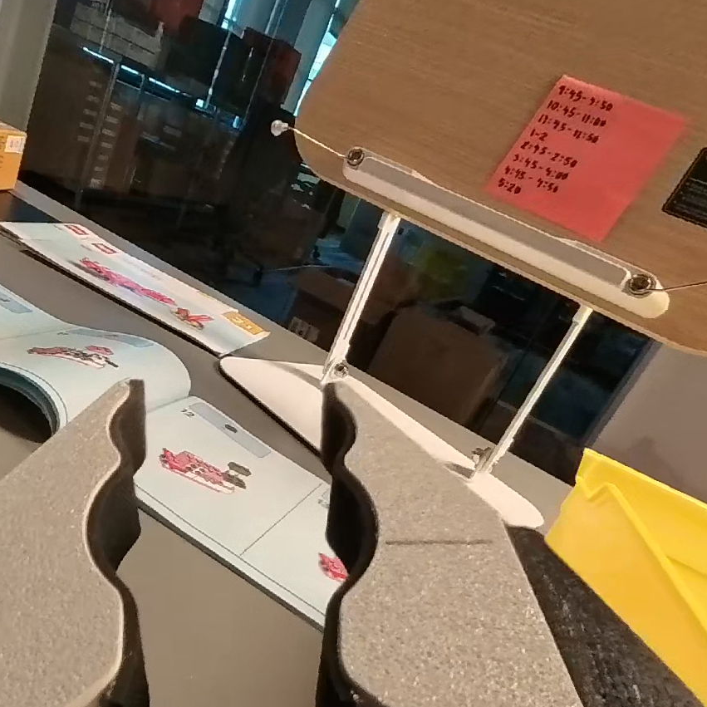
What is the distance between the camera and the point at column 229, row 419?
1) 0.133 m
2) 0.402 m
3) 0.231 m
4) 0.076 m
2
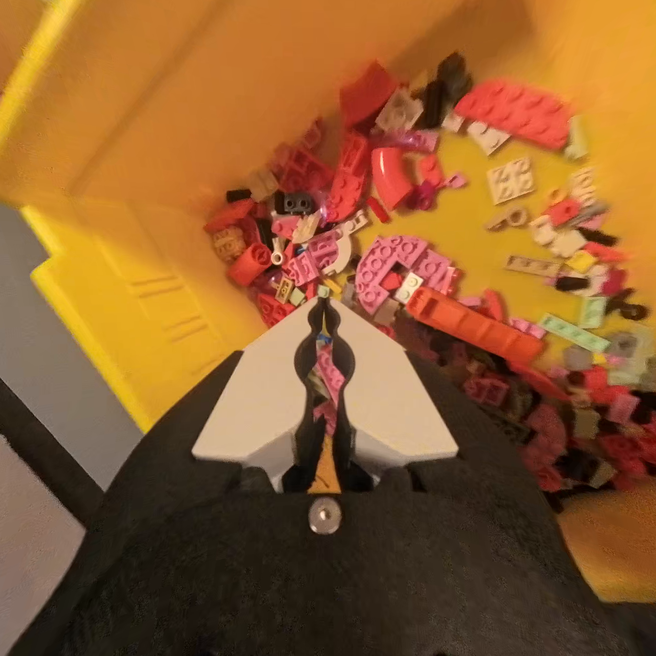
What is the distance between the camera and the yellow bin at column 142, row 177?
1) 0.031 m
2) 0.062 m
3) 0.125 m
4) 0.015 m
3
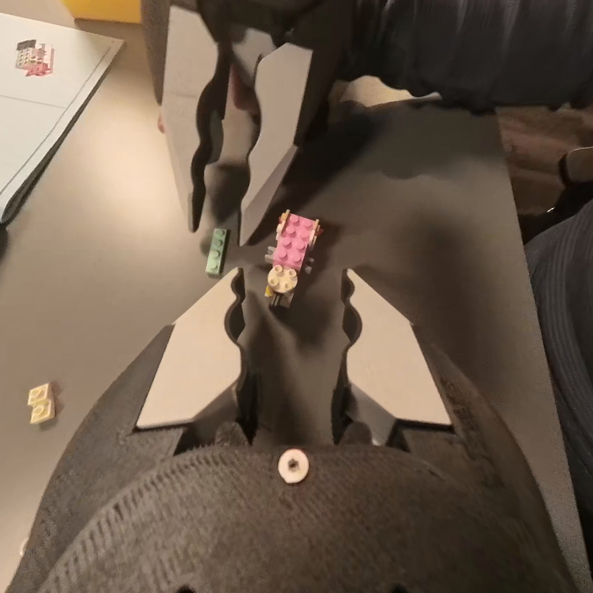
What is the distance between the camera and the small pink brick model at column 292, row 247?
1) 0.139 m
2) 0.471 m
3) 0.076 m
4) 0.256 m
1
